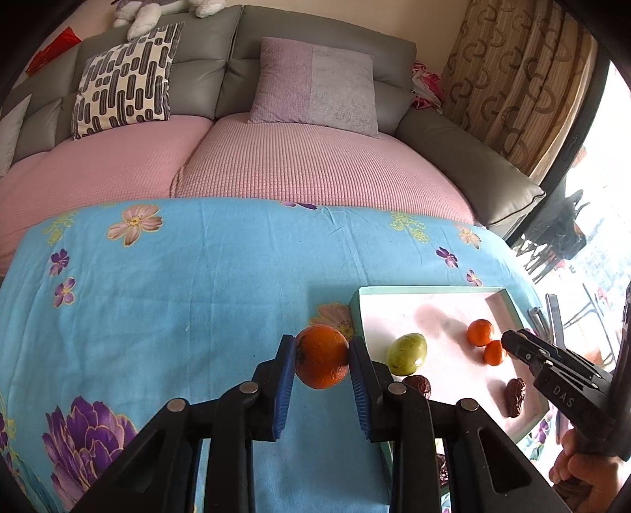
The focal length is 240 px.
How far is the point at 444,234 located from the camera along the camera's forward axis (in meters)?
0.412

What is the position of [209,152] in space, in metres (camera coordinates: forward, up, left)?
(0.425, 0.266, 0.234)

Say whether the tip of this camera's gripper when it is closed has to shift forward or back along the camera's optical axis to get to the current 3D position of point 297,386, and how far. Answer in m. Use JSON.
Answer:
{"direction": "forward", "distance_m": 0.069}

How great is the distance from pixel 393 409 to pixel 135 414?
0.208 m

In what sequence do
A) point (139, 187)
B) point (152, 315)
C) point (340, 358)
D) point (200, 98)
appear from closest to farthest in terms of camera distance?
point (340, 358), point (152, 315), point (139, 187), point (200, 98)

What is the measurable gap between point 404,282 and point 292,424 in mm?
224

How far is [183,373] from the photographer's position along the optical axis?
0.583ft

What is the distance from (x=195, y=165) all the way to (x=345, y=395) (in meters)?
0.468

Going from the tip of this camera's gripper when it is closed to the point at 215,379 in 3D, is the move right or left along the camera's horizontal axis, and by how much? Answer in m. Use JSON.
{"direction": "left", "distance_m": 0.091}

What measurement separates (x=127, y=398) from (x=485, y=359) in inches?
15.83

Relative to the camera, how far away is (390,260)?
32.7 cm

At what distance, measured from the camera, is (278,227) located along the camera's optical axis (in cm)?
31.1

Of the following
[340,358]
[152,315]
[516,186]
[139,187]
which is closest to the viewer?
[340,358]

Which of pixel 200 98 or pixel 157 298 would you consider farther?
pixel 200 98

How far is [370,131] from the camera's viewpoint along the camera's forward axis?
64.3 cm

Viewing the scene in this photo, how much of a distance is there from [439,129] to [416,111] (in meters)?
0.176

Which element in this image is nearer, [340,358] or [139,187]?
[340,358]

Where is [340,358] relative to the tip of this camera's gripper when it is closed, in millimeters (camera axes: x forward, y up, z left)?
(-14, -5, -10)

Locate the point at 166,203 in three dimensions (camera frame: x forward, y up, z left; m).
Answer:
(0.288, 0.108, 0.221)

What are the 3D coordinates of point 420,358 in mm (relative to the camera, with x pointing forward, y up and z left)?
(207, -76, -96)

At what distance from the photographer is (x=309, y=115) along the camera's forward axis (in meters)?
0.570

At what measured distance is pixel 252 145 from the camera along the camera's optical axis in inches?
17.97

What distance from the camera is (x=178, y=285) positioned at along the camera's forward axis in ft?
0.743

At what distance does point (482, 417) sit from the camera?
55 millimetres

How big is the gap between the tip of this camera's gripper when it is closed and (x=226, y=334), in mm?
122

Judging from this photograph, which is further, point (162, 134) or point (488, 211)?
point (488, 211)

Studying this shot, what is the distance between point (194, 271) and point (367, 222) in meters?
0.261
